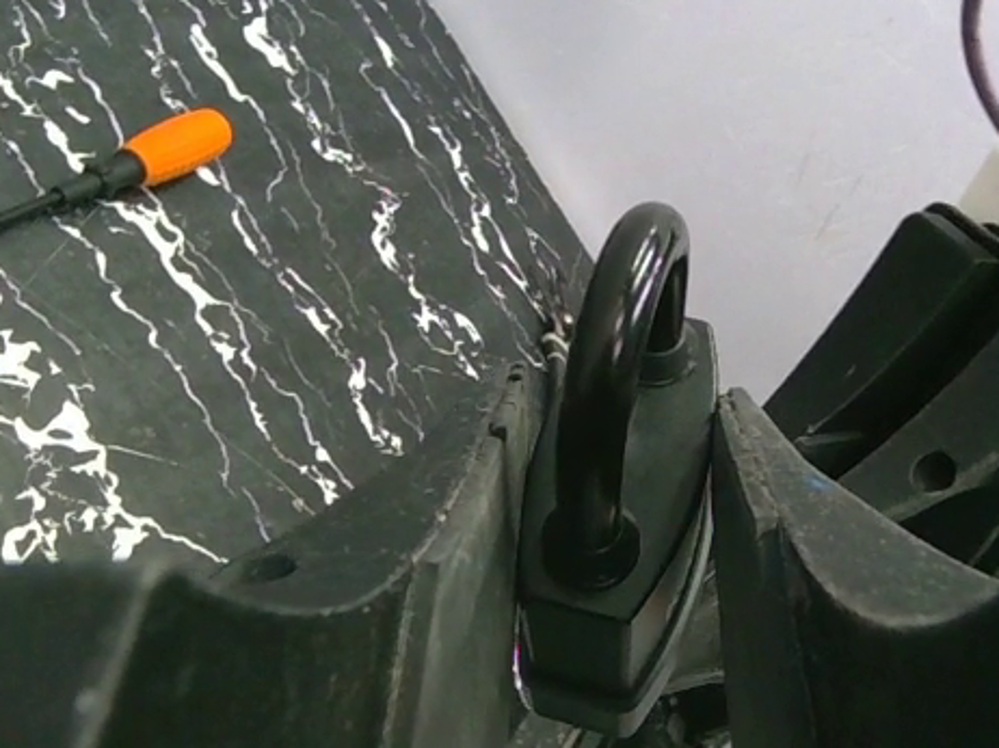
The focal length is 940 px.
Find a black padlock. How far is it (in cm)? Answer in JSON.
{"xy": [615, 535], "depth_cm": 12.0}
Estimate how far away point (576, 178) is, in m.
0.833
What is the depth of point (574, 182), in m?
0.832
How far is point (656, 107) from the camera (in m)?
0.795
